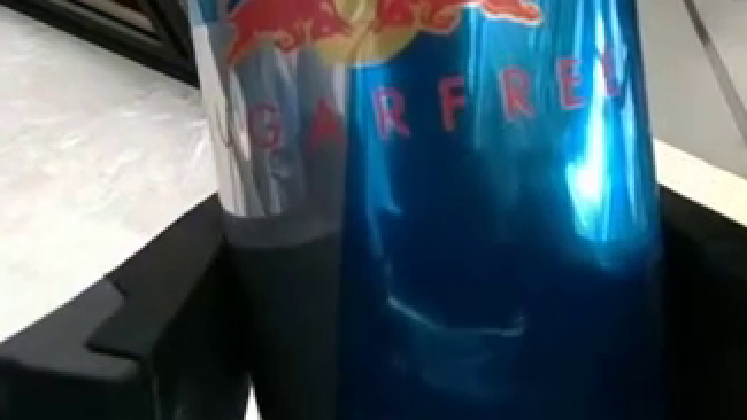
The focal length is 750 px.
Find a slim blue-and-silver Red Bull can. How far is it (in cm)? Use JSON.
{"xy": [419, 83], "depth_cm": 7.3}
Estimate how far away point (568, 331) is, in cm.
7.5
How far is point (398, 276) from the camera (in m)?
0.074
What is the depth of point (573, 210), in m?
0.075
